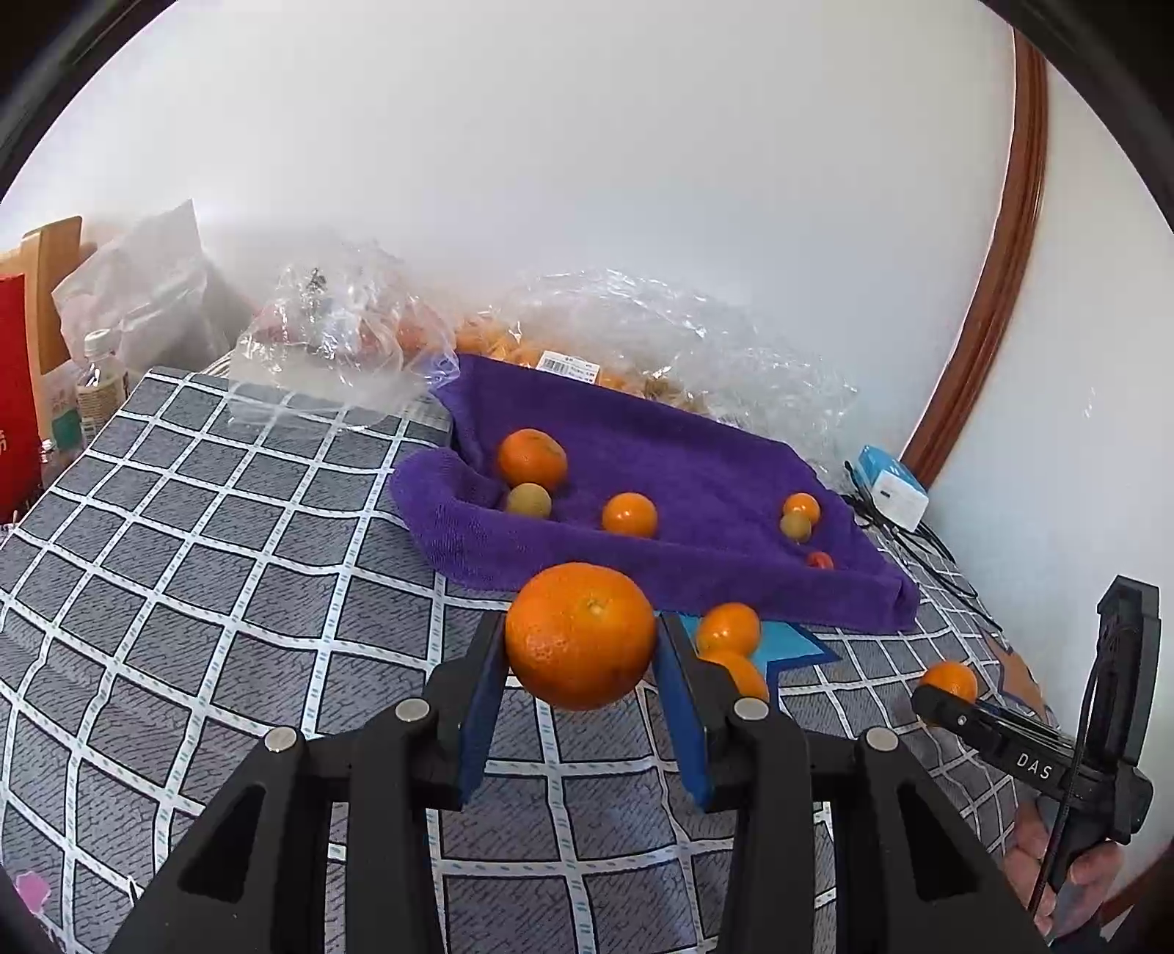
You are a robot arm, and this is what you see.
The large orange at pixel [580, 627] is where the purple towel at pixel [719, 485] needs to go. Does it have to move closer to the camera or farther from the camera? closer
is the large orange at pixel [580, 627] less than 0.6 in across no
